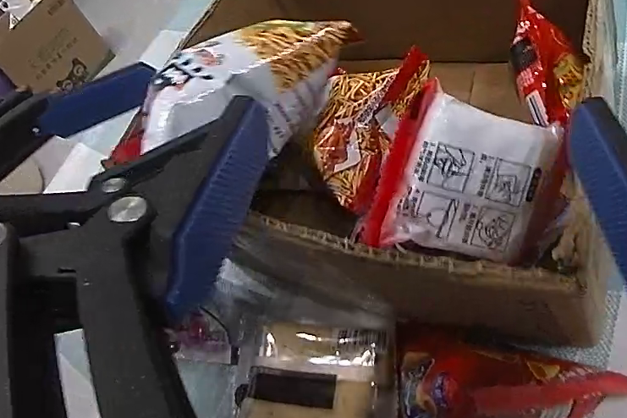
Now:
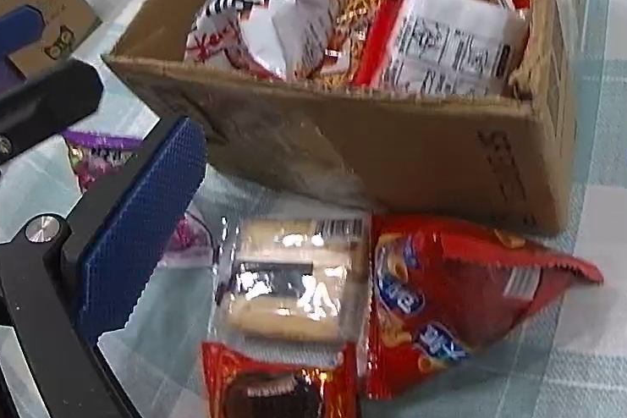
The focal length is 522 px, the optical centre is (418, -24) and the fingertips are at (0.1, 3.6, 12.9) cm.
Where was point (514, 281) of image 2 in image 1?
[545, 416]
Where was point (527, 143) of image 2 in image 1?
[568, 305]
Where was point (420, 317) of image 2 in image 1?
out of view
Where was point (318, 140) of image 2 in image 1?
[339, 276]
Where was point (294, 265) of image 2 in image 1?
[316, 376]
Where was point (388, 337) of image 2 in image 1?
out of view
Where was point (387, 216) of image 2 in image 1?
[411, 327]
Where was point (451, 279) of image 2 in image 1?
out of view
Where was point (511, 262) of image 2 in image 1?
[543, 404]
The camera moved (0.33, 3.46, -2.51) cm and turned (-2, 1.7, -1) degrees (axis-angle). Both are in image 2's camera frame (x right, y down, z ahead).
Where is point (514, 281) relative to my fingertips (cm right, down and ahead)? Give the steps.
Match in image 1: (545, 416)
Lens distortion: too large to triangulate
Depth by eye ≈ 15.0 cm
Right of the camera ≈ 3.2 cm
Down from the camera ≈ 10.2 cm
Offset = (right, down, depth) - fingertips = (3.2, 10.2, 15.0) - (0.1, 3.6, 12.9) = (3.1, 6.6, 2.1) cm
Would closing now pinch that exact spot? no
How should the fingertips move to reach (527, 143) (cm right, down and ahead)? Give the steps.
Match in image 1: (568, 305)
Lens distortion: too large to triangulate
Depth by eye ≈ 14.0 cm
Right of the camera ≈ 3.1 cm
Down from the camera ≈ 4.7 cm
Offset = (right, down, depth) - fingertips = (3.1, 4.7, 14.0) - (0.1, 3.6, 12.9) = (3.0, 1.1, 1.1) cm
Would closing now pinch that exact spot? maybe
